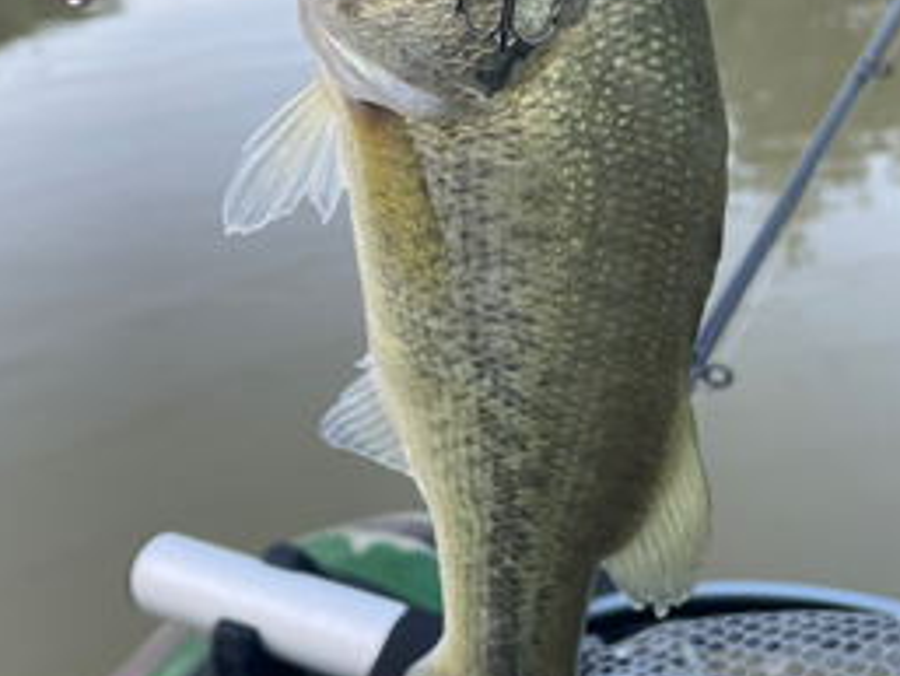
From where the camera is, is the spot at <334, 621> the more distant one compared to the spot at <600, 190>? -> yes
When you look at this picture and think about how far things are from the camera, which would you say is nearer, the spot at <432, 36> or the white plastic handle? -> the spot at <432, 36>
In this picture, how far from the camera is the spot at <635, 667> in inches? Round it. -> 18 inches
